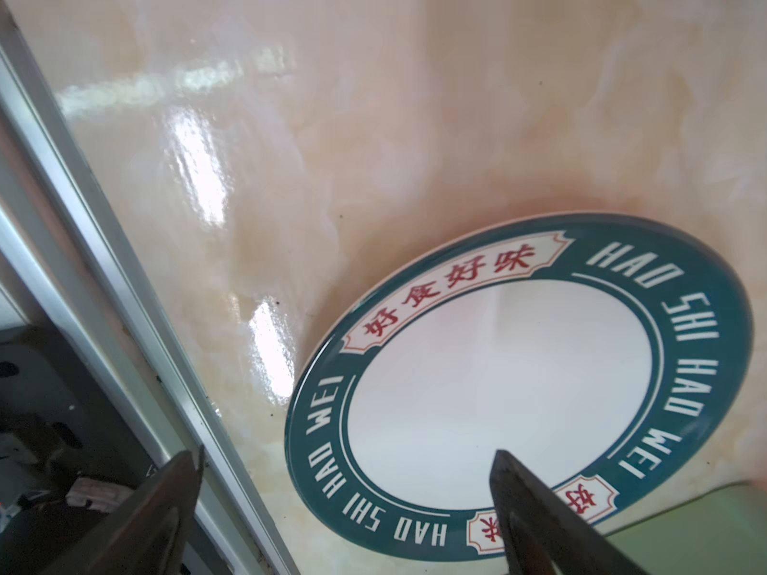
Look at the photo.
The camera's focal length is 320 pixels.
Compute the displacement from the fingertips to the plate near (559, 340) in the end-effector frame. A rough figure will do.
right 84 millimeters, up 12 millimeters and forward 41 millimeters

